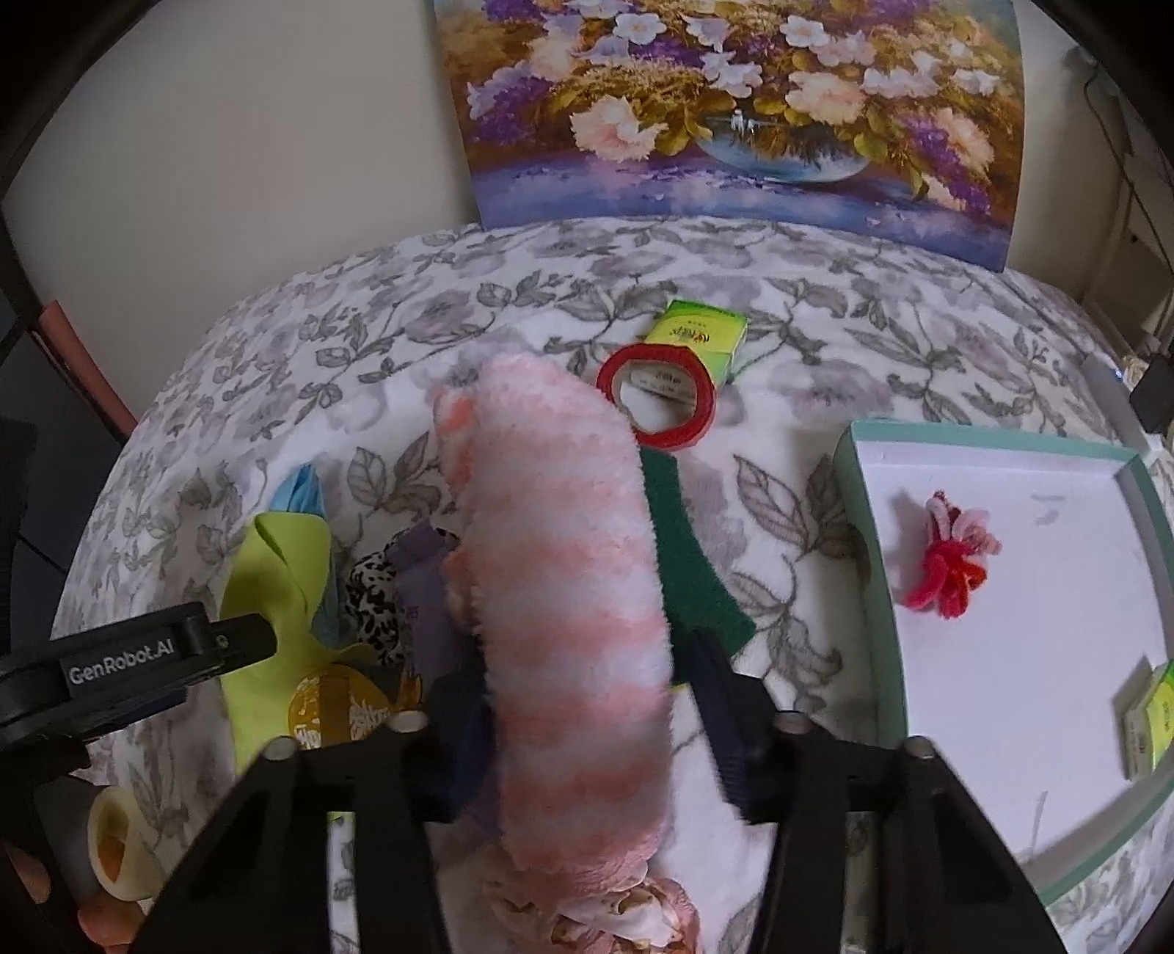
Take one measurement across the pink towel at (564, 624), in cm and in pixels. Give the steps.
True span ≈ 4.2 cm
Endpoints: (482, 640), (662, 607)
Apparent span = √((662 − 482)² + (640 − 607)²) = 183 px
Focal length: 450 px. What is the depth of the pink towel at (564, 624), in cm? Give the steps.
Distance from the camera = focal length × true span ÷ apparent span = 450 × 4.2 ÷ 183 = 10.3 cm
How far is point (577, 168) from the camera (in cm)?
34.2
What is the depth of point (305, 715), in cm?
14.1
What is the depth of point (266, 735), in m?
0.152
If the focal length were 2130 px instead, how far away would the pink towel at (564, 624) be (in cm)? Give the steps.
Distance from the camera = focal length × true span ÷ apparent span = 2130 × 4.2 ÷ 183 = 48.9 cm
